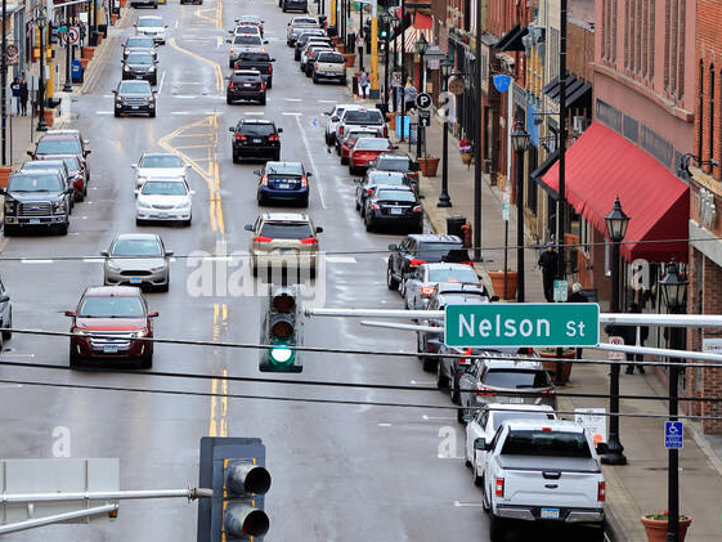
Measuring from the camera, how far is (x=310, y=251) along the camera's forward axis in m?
58.2

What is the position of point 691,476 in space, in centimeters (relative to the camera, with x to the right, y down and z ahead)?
(563, 351, 4071)

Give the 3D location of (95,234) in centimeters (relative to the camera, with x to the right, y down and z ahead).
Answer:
(-743, -101, 6642)

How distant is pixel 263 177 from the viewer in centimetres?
7129

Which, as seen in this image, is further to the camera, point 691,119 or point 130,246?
point 130,246

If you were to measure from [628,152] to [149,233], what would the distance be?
1327cm

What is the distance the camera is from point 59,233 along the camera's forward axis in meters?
66.8

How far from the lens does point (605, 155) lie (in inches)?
2262

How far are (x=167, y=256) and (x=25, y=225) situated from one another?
12.9 metres

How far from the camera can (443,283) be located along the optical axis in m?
49.6

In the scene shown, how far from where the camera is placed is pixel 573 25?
67.0m

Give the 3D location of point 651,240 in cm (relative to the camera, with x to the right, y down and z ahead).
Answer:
(580, -61, 4777)

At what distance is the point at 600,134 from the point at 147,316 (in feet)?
53.4

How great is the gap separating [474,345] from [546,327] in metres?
0.69

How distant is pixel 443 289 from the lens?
160 feet

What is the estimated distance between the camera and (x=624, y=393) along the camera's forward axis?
4823cm

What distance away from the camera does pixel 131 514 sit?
37223 mm

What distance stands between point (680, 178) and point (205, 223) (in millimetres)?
22246

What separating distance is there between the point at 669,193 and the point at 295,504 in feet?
47.1
